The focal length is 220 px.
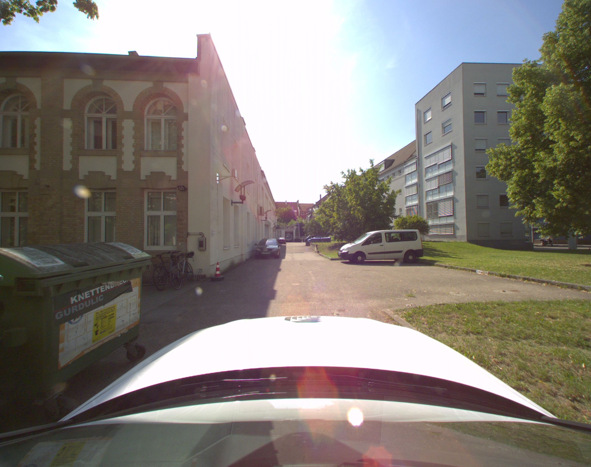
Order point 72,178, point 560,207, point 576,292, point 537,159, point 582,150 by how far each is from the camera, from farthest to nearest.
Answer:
point 537,159
point 560,207
point 582,150
point 72,178
point 576,292

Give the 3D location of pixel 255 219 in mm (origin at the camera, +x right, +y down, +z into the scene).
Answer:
(-3698, -1063, 18330)

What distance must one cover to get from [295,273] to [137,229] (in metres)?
6.02

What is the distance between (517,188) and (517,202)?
0.85 meters

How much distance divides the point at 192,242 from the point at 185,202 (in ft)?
4.84

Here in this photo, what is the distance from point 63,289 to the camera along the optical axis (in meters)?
1.87

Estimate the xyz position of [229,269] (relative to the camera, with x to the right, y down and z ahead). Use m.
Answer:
(-3.21, 1.68, 10.08)

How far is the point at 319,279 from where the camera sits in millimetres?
7572

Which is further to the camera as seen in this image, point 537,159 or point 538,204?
point 537,159

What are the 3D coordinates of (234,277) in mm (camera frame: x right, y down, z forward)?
(-2362, 1623, 8003)

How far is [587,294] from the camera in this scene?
5305 mm

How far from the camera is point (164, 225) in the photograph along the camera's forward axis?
8285 mm

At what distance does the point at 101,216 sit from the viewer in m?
8.63

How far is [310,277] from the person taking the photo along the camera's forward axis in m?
8.01

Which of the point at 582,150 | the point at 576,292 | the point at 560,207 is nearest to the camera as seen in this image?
the point at 576,292

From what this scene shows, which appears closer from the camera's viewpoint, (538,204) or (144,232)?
(144,232)

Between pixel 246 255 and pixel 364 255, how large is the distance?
7.47m

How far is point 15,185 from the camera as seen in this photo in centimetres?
772

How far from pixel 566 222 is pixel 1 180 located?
22570 millimetres

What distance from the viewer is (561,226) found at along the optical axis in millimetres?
10698

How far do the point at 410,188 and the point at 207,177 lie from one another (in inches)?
1276

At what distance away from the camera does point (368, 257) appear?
12668 mm

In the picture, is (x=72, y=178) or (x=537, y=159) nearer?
(x=72, y=178)
